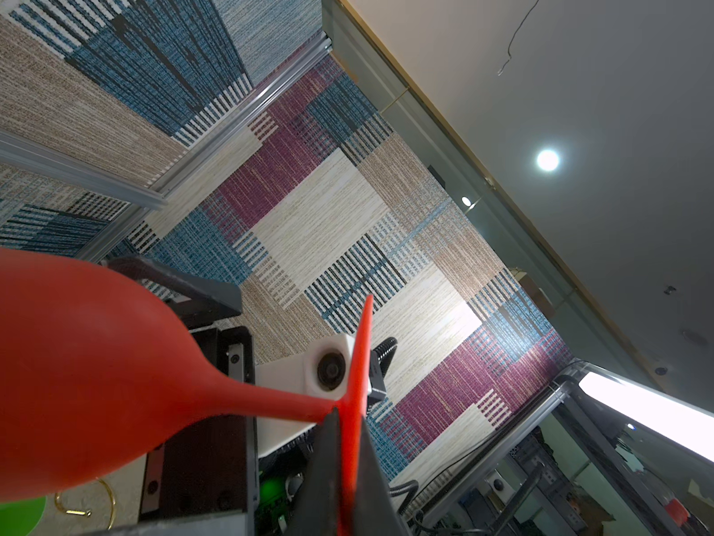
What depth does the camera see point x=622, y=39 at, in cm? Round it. 129 centimetres
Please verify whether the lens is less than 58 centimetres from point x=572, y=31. no
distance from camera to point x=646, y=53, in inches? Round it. 50 inches
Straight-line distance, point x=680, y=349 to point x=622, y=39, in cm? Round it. 205 centimetres
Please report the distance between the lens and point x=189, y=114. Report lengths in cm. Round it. 63 centimetres
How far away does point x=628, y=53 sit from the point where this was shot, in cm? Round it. 131 centimetres
